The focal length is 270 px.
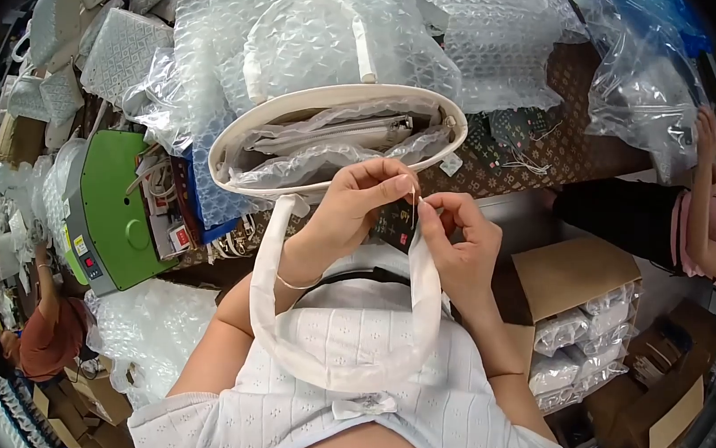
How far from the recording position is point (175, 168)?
53.6 centimetres

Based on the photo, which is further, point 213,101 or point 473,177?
point 473,177

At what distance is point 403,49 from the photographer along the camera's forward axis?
1.223 ft

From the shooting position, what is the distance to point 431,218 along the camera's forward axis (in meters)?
0.231

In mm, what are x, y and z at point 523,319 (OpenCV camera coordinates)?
(586, 322, 790)

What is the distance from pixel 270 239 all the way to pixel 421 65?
1.173ft

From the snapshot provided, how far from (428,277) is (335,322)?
0.097 meters

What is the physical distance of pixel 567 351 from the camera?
2.965 feet

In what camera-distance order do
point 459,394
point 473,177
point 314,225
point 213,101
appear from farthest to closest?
point 473,177
point 213,101
point 314,225
point 459,394

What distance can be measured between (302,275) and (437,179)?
1.314 ft

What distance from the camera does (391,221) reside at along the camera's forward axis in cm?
31.5

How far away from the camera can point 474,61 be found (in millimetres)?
444

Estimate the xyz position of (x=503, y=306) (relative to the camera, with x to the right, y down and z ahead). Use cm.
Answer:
(52.5, 28.5, 84.7)

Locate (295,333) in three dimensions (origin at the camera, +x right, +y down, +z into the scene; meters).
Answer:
(-0.057, 0.099, 0.230)

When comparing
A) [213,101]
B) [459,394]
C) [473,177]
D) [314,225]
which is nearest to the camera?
[459,394]

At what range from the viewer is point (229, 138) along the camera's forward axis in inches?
12.89

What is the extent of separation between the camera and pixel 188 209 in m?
0.563

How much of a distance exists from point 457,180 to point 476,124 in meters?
0.141

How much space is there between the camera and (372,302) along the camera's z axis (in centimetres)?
32.5

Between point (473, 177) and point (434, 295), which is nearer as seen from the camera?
point (434, 295)

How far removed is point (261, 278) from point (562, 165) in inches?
28.34

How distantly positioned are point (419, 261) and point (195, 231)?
1.825 ft

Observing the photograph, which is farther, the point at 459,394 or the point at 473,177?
the point at 473,177
